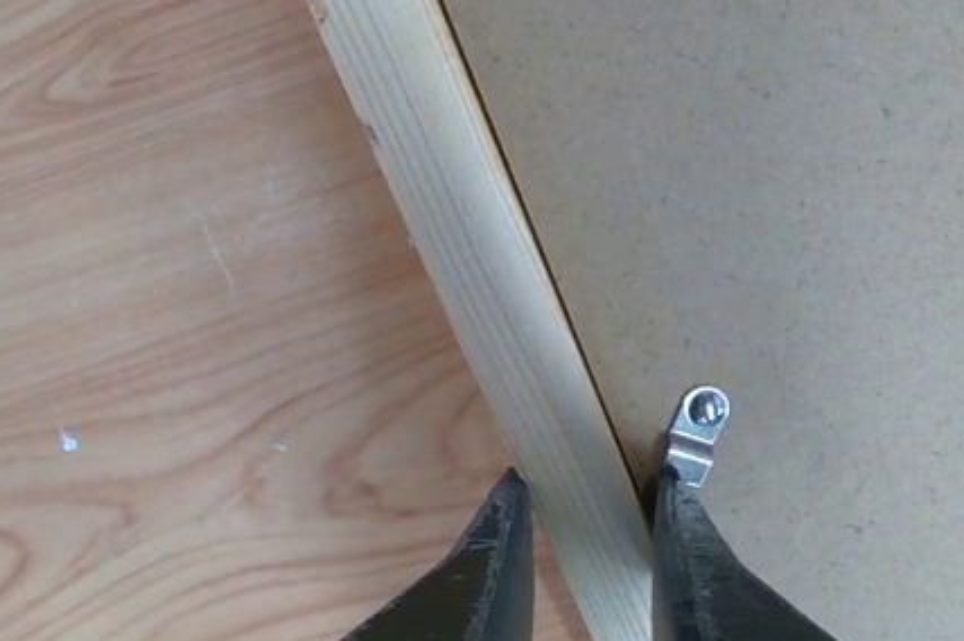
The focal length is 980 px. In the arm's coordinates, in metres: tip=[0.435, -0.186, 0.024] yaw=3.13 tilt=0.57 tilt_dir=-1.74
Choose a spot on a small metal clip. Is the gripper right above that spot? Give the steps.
Small metal clip: pixel (696, 425)
Spot straight below the gripper: (593, 489)
Error right in the picture ≈ 0.017 m
Error up in the picture ≈ 0.008 m
Picture right, in the arm's axes = (cos(yaw), sin(yaw)) = (cos(3.13), sin(3.13)) = (-1.000, 0.012)
Picture up, in the arm's axes = (-sin(yaw), cos(yaw)) = (-0.012, -1.000)
Move = error right · picture right + error up · picture up = 0.017 · (-1.000, 0.012) + 0.008 · (-0.012, -1.000) = (-0.017, -0.008) m
Goal = tip + move = (0.435, -0.186) + (-0.017, -0.008) = (0.418, -0.194) m
Length of the move = √((-0.017)² + (-0.008)²) = 0.019 m
Lined up (within 0.02 m)? 0.019 < 0.02, so yes
